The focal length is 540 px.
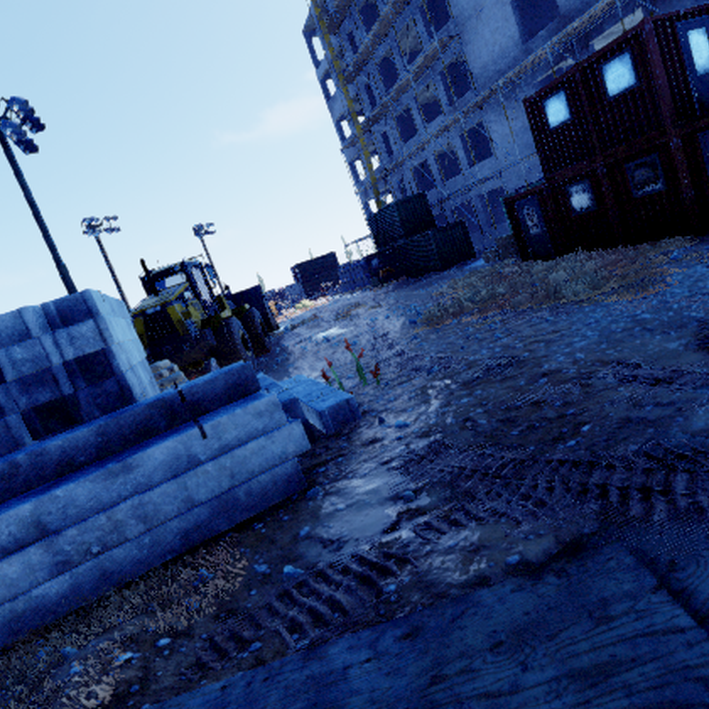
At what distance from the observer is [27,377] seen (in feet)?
22.2

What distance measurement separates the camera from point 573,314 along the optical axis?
31.4ft

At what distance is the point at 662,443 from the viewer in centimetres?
430

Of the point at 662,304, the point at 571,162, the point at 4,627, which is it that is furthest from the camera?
the point at 571,162

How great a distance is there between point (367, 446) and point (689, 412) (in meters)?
3.66

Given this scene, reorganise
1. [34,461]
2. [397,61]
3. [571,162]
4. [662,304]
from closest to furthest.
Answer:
[34,461]
[662,304]
[571,162]
[397,61]

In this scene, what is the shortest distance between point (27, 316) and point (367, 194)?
47.7m

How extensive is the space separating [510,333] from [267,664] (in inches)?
305

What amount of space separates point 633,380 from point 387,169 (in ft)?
128

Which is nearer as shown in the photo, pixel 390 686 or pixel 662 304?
pixel 390 686

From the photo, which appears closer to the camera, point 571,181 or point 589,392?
point 589,392

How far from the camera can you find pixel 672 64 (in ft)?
39.9

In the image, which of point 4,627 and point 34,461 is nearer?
point 4,627

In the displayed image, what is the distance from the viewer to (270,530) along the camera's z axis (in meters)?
5.42

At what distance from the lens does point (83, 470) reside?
5911 mm

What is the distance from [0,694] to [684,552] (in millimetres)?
5101

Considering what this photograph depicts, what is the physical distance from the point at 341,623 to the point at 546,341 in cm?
609

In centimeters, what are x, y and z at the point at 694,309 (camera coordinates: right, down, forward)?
(481, -63, 724)

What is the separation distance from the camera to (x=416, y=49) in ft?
136

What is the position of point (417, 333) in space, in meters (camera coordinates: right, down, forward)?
(1.68, -0.55, 13.88)

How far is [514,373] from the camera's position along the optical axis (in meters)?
7.48

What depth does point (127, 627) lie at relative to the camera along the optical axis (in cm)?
425

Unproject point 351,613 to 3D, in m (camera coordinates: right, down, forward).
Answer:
(0.00, 1.78, 3.76)
